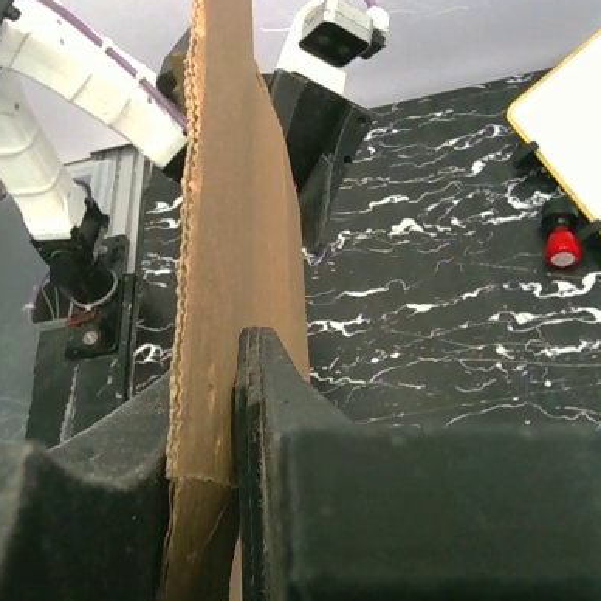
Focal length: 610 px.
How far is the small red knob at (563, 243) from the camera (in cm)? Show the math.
Real span ≈ 4.5 cm
Edges: (563, 226), (563, 267)
Span in pixels = 267 − 226 = 41 px
Distance from the camera = focal length × real span ÷ span in pixels = 610 × 4.5 ÷ 41 = 67.0 cm
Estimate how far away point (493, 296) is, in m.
0.678
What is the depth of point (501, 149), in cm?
82.0
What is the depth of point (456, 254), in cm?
72.6
